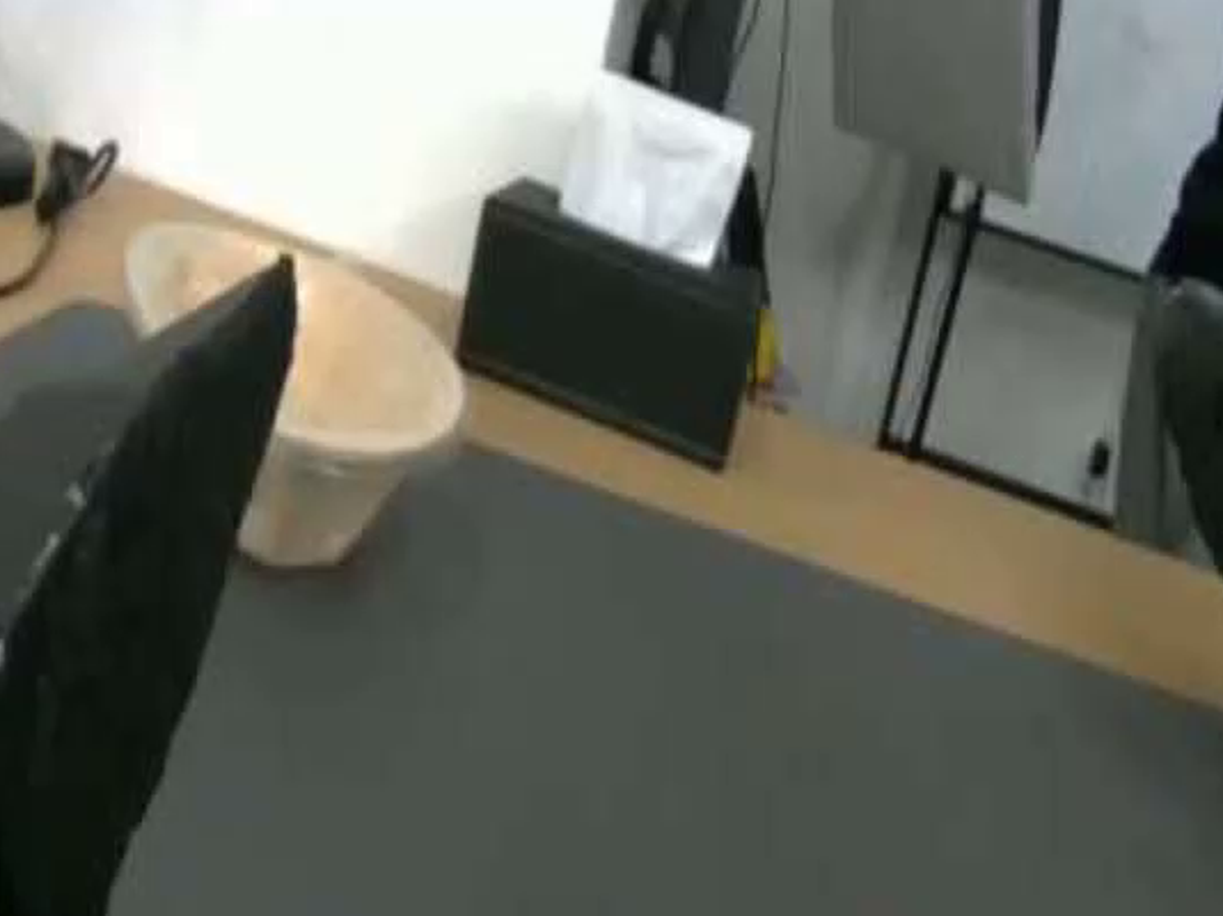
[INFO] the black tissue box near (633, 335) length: 19.3 cm
